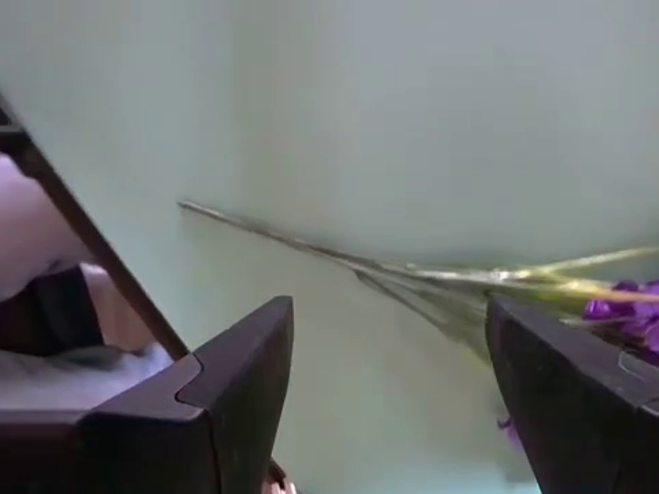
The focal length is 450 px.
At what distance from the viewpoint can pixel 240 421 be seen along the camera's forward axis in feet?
0.229

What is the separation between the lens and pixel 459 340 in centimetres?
27.3

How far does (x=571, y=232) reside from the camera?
0.248 m

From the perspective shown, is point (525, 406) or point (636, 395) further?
point (525, 406)

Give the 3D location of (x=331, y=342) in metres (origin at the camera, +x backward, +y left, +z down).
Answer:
(-0.296, -0.002, 0.063)

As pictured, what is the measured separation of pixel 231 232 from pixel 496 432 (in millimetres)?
214

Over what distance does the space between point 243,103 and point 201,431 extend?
252 mm

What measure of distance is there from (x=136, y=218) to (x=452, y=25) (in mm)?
236

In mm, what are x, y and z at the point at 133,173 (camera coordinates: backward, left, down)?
(-306, 130, -49)

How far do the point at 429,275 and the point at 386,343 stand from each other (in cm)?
5.4

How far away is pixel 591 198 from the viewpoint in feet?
0.794

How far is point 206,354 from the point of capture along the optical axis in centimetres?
7.5

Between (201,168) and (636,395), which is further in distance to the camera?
(201,168)

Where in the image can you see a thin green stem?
[499, 280]

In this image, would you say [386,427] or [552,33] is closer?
[552,33]

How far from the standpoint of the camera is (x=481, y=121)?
9.79 inches

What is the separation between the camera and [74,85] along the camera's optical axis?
30.2 cm

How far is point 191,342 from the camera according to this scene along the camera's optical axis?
0.321m
